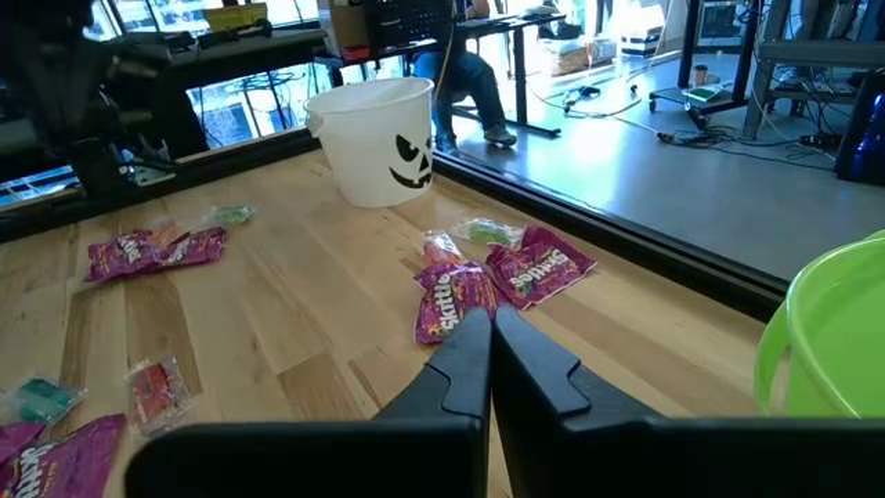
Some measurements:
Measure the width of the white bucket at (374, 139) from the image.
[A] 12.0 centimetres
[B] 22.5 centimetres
A

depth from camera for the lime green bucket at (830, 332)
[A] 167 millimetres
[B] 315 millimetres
A

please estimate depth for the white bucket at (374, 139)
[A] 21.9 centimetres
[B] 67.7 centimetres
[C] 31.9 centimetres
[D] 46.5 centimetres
D

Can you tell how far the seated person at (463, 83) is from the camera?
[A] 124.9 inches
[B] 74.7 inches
A

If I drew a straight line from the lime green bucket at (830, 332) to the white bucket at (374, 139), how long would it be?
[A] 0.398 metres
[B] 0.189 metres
A

